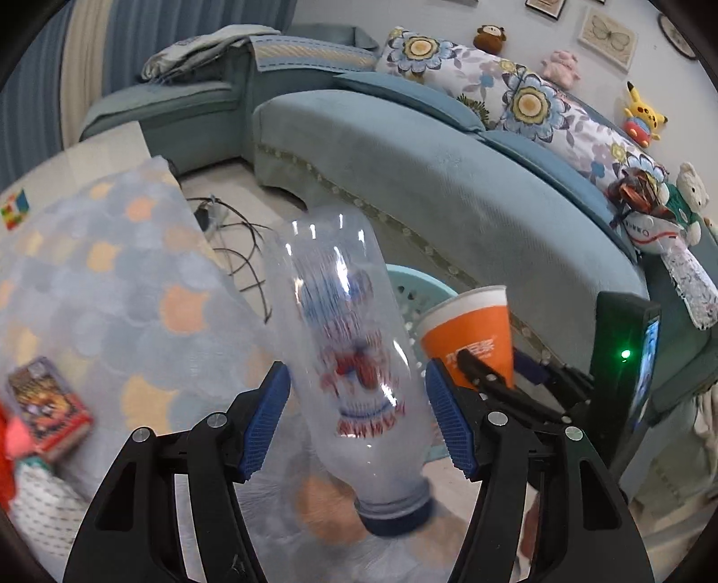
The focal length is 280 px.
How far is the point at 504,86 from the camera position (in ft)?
2.44

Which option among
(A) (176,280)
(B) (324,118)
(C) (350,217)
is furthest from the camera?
(B) (324,118)

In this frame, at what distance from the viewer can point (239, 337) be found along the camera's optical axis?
0.651 feet

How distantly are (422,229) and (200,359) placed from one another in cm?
59.9

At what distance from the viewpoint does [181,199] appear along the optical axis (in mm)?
295

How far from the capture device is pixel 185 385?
0.16 metres

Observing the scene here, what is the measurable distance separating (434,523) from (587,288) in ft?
1.81

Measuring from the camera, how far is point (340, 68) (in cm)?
90.4

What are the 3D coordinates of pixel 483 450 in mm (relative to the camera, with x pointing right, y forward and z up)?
(33, 59, -40)

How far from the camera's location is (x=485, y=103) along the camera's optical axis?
815mm

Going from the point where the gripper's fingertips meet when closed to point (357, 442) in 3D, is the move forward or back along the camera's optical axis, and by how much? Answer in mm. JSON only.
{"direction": "back", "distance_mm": 37}

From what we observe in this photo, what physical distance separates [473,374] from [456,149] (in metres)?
0.64

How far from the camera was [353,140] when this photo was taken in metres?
0.66

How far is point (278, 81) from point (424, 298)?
996 millimetres

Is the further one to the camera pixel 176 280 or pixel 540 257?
pixel 540 257

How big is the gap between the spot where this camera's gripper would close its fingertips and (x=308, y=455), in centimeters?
7.8

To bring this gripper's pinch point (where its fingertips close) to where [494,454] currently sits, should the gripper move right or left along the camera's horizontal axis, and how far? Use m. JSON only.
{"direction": "right", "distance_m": 0.035}

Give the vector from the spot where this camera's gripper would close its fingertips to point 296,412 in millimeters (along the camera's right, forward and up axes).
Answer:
(-42, 42, -43)

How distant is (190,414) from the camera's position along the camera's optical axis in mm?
150

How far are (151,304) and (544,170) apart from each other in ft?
3.22

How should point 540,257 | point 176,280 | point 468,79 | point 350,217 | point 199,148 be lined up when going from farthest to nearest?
point 199,148 → point 468,79 → point 540,257 → point 176,280 → point 350,217

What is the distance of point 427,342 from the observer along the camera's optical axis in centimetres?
24.0

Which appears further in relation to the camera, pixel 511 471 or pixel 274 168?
pixel 274 168

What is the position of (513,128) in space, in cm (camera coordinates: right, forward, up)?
(59.5, 79.8, 65.2)

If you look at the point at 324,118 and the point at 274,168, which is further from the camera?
the point at 274,168

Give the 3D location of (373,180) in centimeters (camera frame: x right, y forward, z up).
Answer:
(3.8, 68.6, 30.9)

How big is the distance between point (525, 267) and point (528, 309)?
0.344 feet
